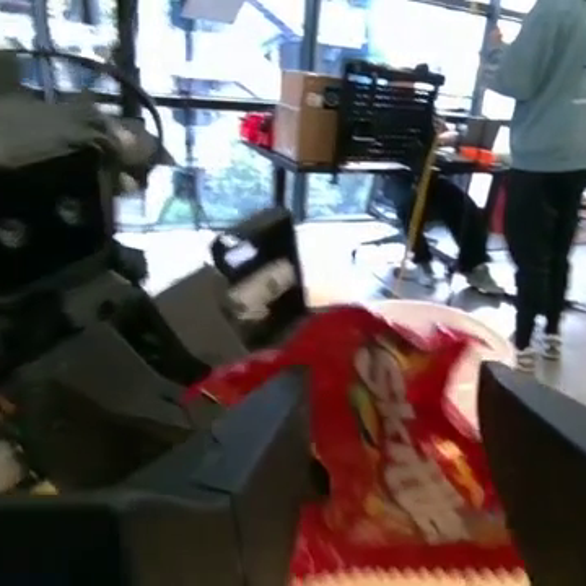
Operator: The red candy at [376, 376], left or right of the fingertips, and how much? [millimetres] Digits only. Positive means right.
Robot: -5
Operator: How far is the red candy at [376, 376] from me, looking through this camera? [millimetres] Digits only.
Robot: 112
